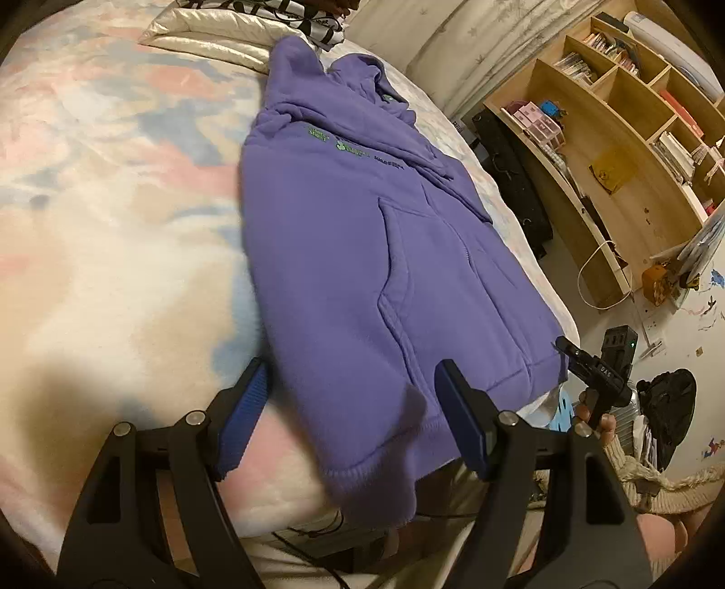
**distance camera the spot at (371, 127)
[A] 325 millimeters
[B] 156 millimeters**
A

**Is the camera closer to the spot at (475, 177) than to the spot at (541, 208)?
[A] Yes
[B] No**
A

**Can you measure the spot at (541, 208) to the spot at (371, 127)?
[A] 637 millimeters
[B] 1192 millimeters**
B

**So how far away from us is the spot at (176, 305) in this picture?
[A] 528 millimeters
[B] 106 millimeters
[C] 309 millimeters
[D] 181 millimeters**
B

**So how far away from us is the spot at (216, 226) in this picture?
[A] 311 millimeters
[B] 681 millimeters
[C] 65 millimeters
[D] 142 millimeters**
D

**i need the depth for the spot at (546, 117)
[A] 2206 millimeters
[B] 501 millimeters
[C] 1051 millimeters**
C

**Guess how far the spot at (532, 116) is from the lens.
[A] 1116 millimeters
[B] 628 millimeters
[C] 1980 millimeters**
A

